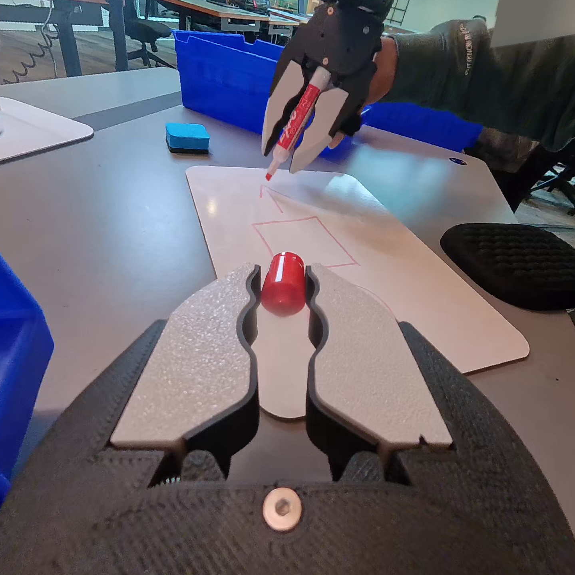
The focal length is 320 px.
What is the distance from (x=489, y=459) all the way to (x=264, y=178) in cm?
38.1

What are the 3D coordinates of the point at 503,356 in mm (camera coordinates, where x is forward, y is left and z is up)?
(242, -161, -51)

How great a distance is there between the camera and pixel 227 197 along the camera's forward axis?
341 mm

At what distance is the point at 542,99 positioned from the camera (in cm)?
36.6

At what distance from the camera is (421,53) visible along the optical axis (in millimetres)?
348

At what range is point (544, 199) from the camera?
300.3cm

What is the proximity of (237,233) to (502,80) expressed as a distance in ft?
1.12

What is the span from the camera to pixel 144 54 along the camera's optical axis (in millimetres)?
3472

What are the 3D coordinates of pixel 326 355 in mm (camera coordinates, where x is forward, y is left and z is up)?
(83, -10, -18)

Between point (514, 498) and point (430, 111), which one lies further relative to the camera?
point (430, 111)

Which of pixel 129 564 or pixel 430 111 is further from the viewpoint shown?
pixel 430 111

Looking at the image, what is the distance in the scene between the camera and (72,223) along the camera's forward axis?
0.26m

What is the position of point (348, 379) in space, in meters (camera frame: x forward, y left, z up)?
(0.077, -0.014, -0.022)

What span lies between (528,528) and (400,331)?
4.8cm

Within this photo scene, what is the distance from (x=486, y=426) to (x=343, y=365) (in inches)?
1.25

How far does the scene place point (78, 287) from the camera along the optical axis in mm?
212

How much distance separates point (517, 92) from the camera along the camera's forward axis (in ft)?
1.19

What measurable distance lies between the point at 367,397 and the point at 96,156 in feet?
1.32

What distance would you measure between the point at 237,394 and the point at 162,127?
492 millimetres

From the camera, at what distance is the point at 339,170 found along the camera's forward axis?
471 millimetres
